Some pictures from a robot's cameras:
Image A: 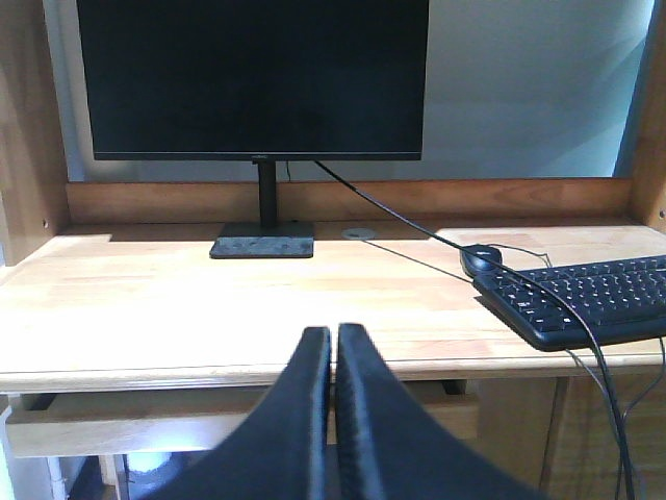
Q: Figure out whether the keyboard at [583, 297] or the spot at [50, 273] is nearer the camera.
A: The keyboard at [583, 297] is nearer the lens.
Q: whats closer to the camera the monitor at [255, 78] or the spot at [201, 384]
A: The spot at [201, 384] sits closer.
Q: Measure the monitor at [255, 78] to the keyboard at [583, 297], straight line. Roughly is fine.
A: It's about 58 cm.
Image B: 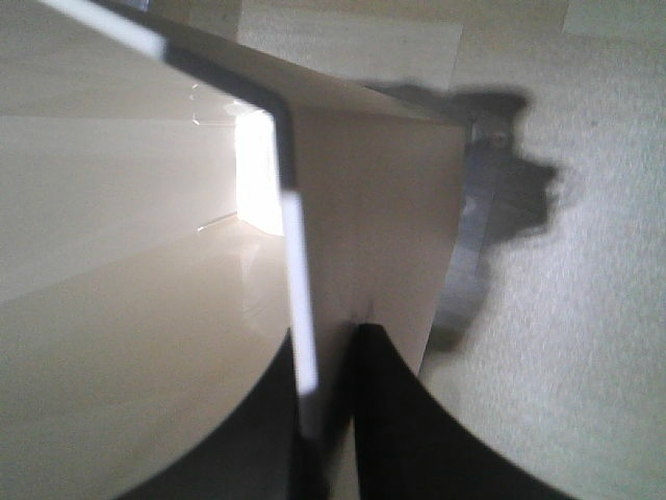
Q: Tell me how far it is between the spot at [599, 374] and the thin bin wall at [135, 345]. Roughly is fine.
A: They're about 56 cm apart.
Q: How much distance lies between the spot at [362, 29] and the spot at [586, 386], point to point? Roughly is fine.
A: roughly 54 cm
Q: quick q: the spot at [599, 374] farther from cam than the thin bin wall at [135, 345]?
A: yep
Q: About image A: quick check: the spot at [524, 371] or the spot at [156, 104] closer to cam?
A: Should be the spot at [524, 371].
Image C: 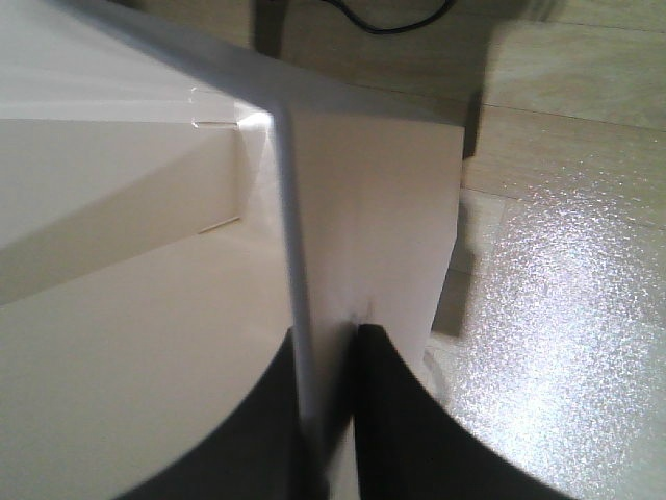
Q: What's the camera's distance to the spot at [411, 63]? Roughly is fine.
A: About 79 cm.
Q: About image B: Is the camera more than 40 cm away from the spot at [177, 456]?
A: nope
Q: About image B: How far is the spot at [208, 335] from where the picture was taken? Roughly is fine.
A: The depth is 37 cm.
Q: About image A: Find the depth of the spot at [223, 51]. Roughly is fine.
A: I'd say 81 cm.
